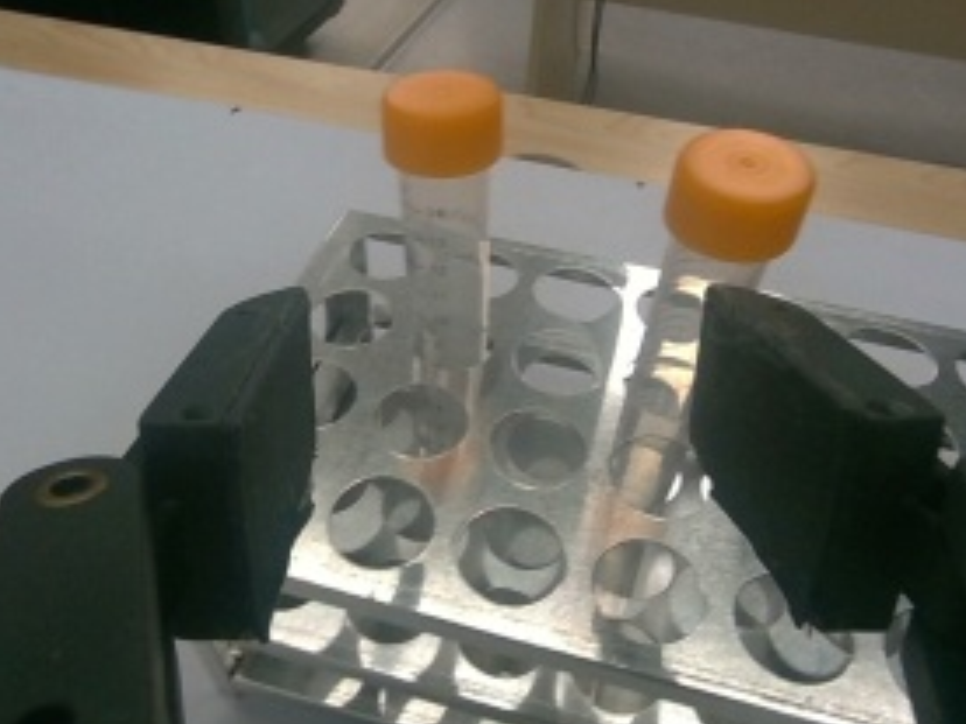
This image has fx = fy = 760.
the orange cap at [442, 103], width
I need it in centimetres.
2.0 centimetres
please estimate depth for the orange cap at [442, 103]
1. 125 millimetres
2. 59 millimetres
1
